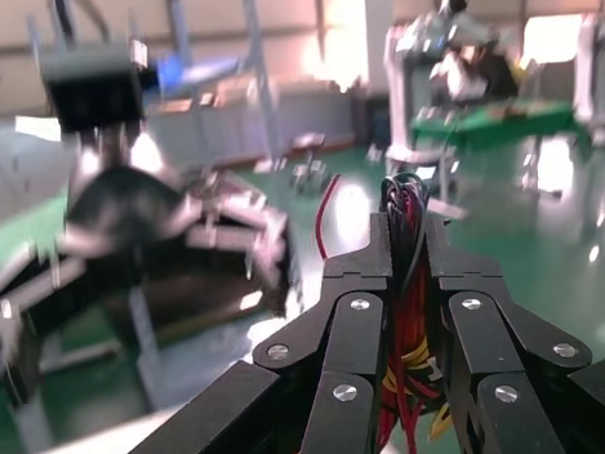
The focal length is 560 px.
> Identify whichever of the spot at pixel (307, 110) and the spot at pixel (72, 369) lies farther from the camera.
The spot at pixel (307, 110).
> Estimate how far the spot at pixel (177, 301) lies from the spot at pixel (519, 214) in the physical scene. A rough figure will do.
Roughly 2.5 m.
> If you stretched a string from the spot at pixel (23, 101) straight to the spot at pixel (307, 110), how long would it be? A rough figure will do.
Roughly 2.7 m.
